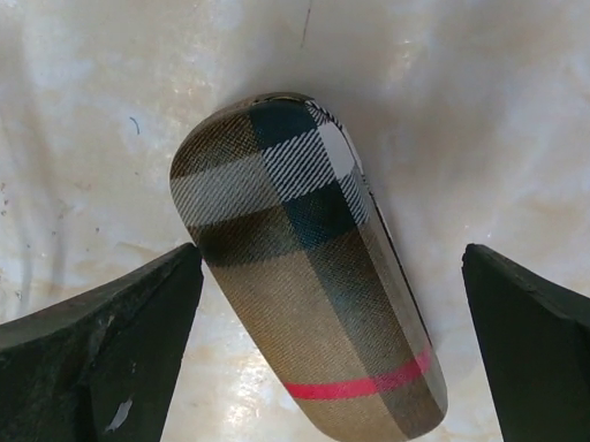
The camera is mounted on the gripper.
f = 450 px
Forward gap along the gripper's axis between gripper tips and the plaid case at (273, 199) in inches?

0.2

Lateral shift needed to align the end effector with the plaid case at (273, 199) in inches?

left by 0.7

